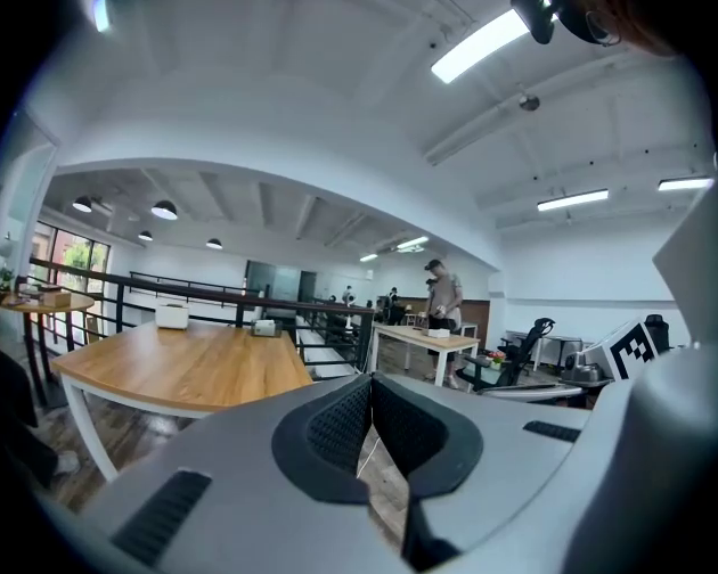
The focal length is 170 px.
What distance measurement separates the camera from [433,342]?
1.670 m

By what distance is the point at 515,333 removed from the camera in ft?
10.017

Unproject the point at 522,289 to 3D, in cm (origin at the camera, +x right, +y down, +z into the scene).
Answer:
(373.6, 6.2, 304.0)

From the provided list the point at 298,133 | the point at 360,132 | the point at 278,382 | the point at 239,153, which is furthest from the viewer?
the point at 360,132

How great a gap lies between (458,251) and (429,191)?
3.829 feet

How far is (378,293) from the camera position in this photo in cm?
607.2

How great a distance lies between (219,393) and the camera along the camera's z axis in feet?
1.323

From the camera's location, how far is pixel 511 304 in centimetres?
329.8

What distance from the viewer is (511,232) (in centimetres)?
331.5

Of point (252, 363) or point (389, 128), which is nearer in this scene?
point (252, 363)

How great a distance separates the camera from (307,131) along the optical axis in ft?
5.298

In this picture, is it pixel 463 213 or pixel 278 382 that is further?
pixel 463 213

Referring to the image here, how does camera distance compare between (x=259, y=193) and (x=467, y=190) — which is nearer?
(x=467, y=190)

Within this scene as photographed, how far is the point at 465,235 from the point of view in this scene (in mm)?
2747

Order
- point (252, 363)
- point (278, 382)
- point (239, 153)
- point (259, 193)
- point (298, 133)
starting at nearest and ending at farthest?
point (278, 382) < point (252, 363) < point (239, 153) < point (298, 133) < point (259, 193)

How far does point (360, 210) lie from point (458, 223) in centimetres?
185.9

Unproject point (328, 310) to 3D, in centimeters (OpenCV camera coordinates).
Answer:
(-30.2, 23.4, 170.8)

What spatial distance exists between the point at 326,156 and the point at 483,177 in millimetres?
2791

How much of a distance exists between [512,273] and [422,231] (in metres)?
2.924

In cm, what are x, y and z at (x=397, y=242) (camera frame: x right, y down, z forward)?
(122.7, -146.0, 540.1)

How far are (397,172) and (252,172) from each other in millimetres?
1831

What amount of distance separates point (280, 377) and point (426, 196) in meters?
2.827

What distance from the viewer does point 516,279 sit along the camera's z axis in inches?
124.83
